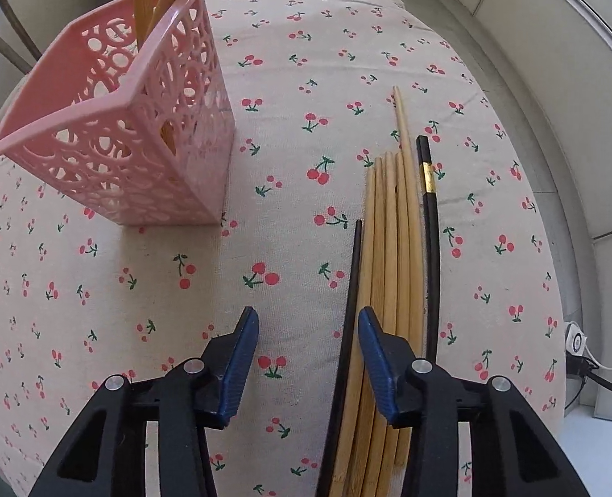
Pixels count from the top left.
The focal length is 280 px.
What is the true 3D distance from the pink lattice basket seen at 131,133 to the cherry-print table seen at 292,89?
My estimate is 13.8 centimeters.

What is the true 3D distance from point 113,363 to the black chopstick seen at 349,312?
My estimate is 13.9 centimeters.

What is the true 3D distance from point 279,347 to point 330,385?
My estimate is 3.2 centimeters.

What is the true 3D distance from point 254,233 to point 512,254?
My estimate is 16.4 centimeters.

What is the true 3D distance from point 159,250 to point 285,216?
My estimate is 7.3 centimeters.

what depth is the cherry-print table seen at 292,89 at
16.4 centimeters or so.

